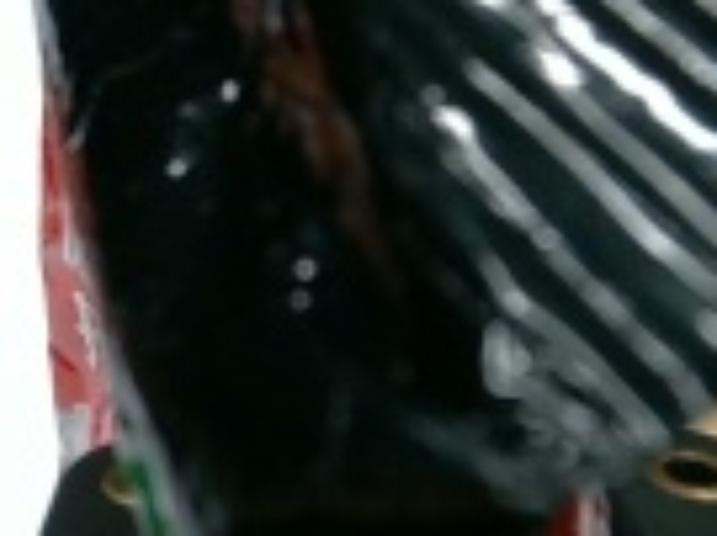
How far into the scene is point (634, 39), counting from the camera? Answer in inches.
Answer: 2.0
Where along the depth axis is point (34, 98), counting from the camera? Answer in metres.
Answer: 0.435
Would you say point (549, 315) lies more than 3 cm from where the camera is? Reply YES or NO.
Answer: YES.
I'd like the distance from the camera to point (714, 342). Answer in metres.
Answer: 0.046
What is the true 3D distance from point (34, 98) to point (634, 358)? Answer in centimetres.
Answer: 41.7
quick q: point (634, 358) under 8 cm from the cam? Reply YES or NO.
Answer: YES.
